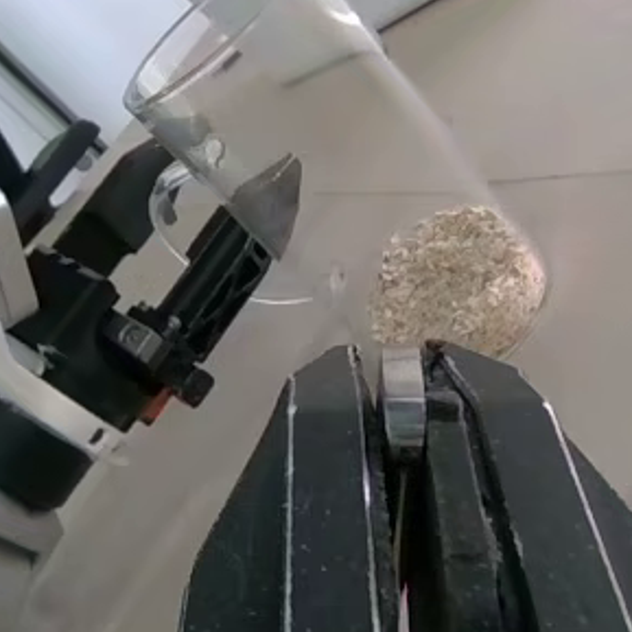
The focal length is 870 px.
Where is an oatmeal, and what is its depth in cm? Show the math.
Location: (458, 278)
Edge pixels: (380, 267), (541, 288)
Span in pixels = √((541 - 380)² + (288 - 267)²) = 162 px
Physical span ≈ 4.6 cm
Distance = focal length · physical span / span in pixels = 870 · 4.6 / 162 = 24.7 cm
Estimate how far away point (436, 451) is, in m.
0.074
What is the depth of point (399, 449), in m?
0.076
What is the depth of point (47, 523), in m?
0.251
